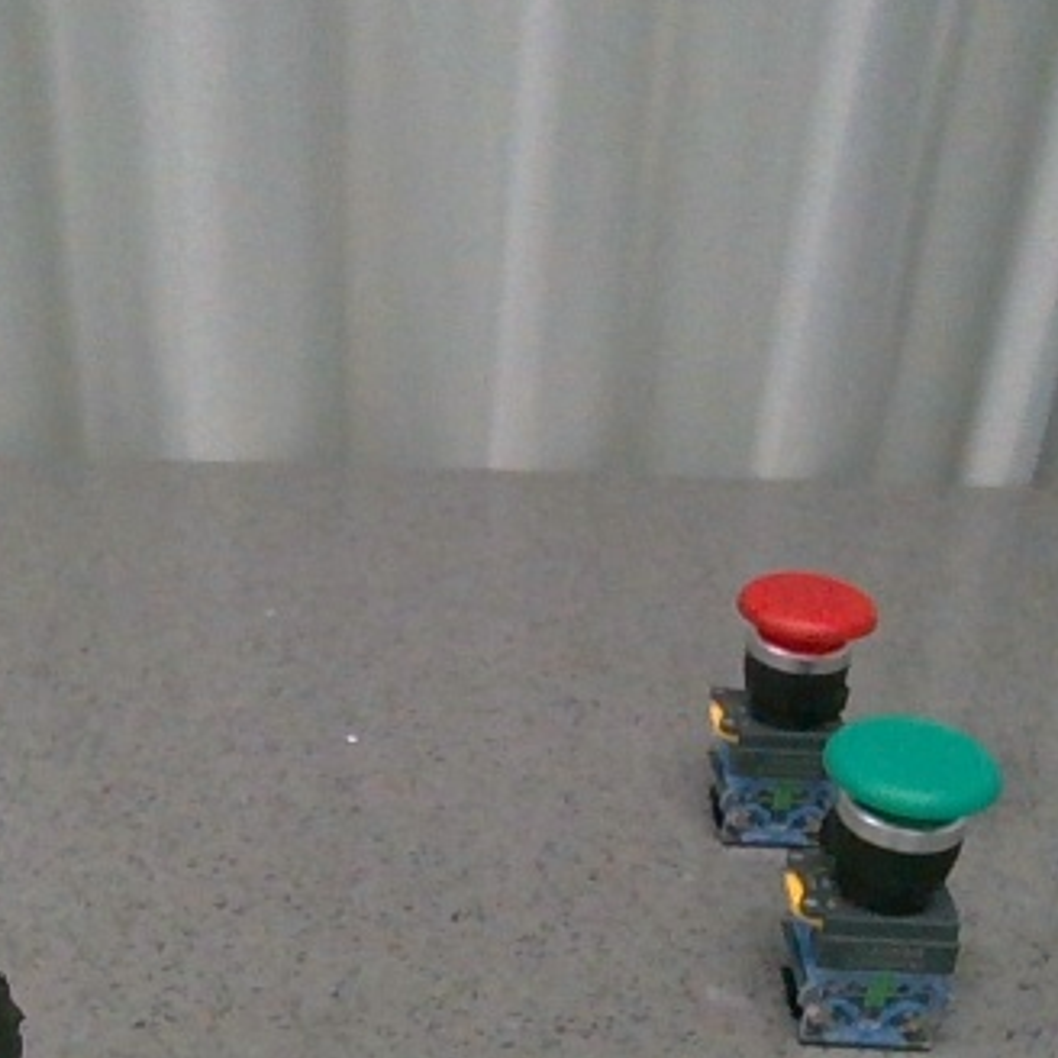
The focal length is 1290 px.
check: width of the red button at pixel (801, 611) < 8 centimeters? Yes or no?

Yes

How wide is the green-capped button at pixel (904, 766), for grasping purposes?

About 3.5 centimeters.

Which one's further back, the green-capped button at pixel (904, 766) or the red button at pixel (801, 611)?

Farther: the red button

